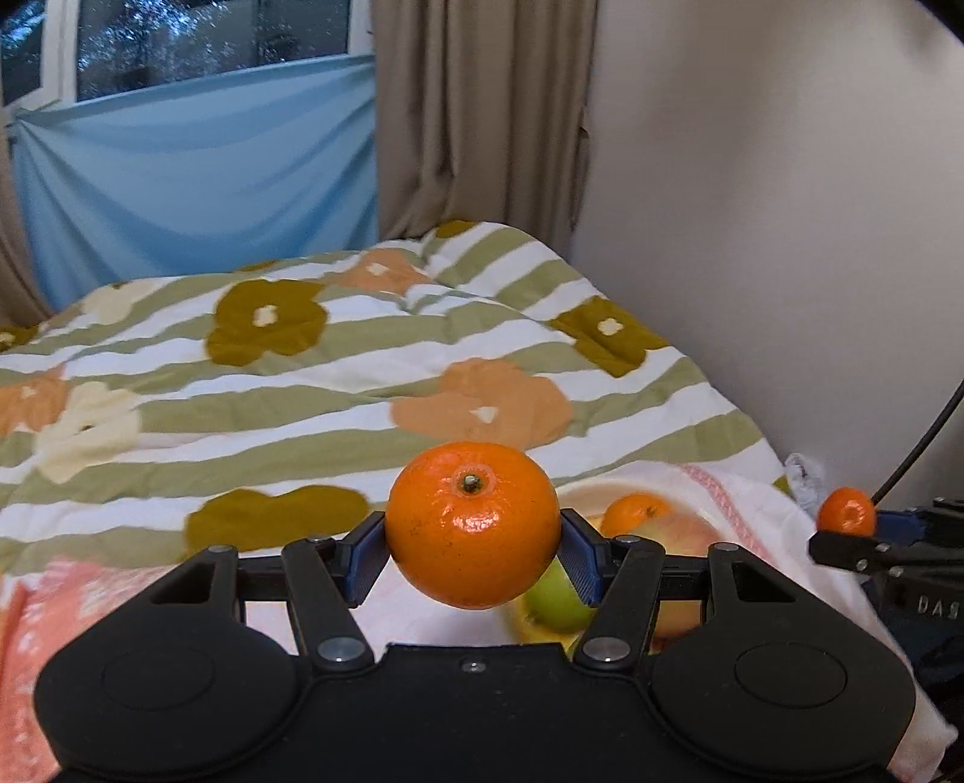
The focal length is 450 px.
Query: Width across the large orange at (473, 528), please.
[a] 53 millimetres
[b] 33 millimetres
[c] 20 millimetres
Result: a
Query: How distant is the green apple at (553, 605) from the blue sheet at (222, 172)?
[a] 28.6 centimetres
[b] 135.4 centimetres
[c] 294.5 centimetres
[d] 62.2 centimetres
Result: b
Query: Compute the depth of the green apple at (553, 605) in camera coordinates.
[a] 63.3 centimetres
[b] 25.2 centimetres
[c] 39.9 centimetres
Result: b
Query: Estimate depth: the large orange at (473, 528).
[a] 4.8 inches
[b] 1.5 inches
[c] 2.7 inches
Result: a
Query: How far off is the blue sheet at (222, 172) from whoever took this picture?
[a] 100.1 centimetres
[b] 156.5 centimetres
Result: a
